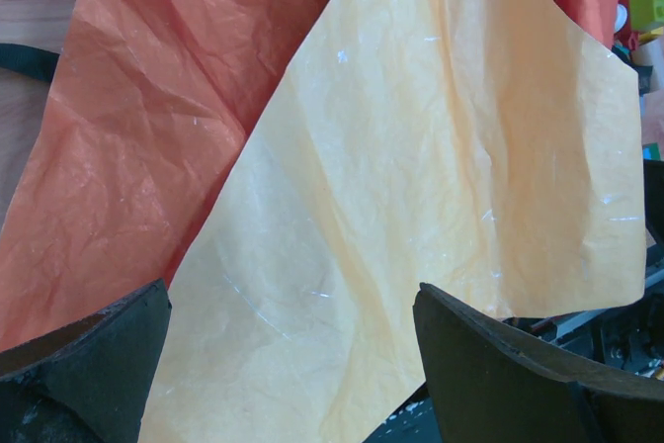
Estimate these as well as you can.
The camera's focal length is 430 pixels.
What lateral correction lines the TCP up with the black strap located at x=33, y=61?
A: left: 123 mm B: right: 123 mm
A

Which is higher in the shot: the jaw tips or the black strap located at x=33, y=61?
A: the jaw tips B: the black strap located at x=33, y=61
B

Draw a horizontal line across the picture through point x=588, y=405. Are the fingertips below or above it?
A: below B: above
B

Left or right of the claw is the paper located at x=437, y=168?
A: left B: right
B

